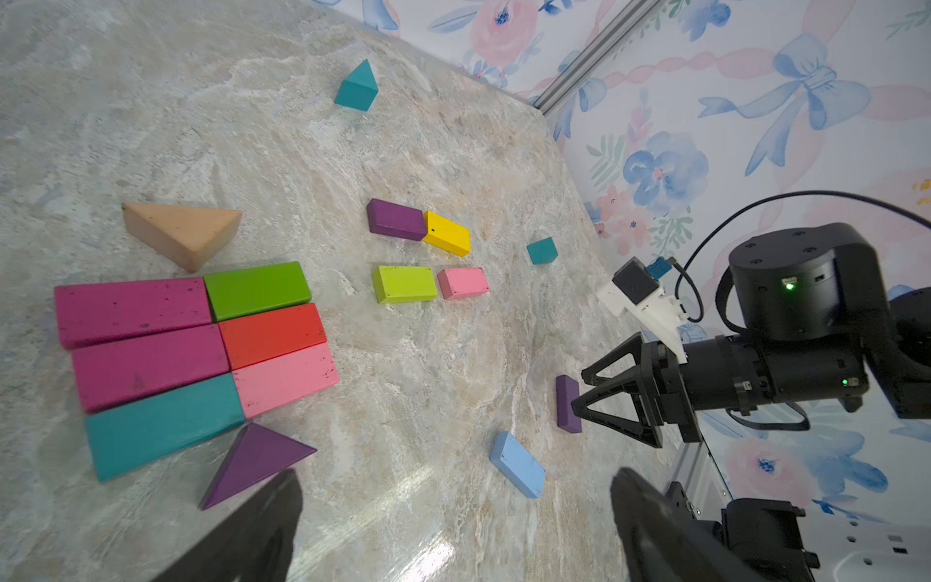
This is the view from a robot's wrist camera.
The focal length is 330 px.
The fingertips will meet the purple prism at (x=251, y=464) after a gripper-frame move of 4.4 inches left, 2.6 inches down and 2.2 inches forward.
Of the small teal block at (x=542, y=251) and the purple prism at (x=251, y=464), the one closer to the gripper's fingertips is the purple prism.
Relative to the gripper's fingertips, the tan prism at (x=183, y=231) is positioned 6.4 inches left, 1.3 inches up and 4.9 inches forward.
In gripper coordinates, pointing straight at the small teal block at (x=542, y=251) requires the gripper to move down.
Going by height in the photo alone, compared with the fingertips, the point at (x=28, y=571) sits lower.
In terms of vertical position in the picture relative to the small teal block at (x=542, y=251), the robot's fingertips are further down.
